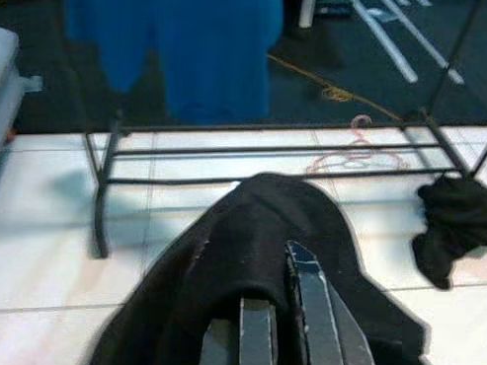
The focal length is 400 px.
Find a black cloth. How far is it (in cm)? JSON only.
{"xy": [466, 213], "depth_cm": 99.5}
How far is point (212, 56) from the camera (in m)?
0.677
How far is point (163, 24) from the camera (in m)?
0.661
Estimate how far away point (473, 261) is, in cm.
101.1
